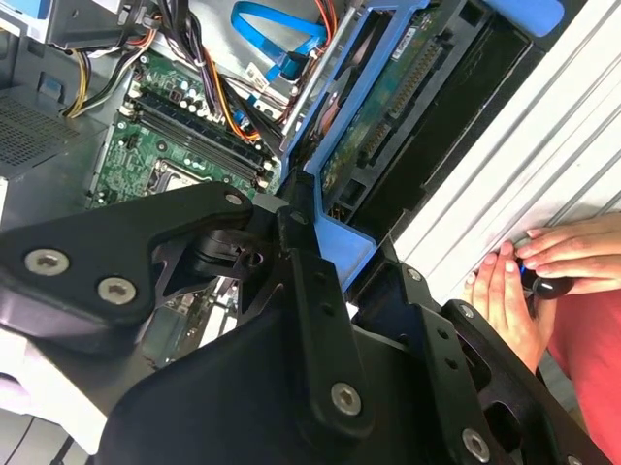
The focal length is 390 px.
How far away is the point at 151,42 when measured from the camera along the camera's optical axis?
34.6 centimetres

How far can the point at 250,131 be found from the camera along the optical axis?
36.4 centimetres

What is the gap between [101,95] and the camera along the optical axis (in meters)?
0.372

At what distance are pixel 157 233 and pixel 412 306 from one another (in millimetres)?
69

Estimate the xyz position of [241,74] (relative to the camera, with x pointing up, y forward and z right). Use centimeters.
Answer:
(15.5, 38.2, -6.8)

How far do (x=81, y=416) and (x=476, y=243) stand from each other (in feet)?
1.567

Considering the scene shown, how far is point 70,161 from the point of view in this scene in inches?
13.99

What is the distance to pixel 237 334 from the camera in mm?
77

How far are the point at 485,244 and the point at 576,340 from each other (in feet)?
0.994

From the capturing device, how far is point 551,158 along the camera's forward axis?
16.41 inches

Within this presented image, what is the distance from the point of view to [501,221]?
1.499 feet

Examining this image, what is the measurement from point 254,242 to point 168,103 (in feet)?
1.042

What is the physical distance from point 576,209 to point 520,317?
5.61 inches

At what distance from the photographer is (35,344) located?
0.210 ft

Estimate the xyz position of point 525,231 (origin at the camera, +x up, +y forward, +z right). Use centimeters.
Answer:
(-0.2, 46.2, 26.2)

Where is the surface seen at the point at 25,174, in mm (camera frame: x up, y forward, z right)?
(42, 291, -217)

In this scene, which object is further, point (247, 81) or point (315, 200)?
point (247, 81)

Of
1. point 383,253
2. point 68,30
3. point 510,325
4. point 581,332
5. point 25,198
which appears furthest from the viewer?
point 581,332

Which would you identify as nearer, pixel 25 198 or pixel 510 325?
pixel 25 198

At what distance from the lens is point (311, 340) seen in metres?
0.073

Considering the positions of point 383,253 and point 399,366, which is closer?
point 399,366

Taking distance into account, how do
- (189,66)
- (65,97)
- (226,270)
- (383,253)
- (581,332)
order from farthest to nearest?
(581,332) → (65,97) → (189,66) → (383,253) → (226,270)

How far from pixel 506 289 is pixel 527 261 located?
0.134ft
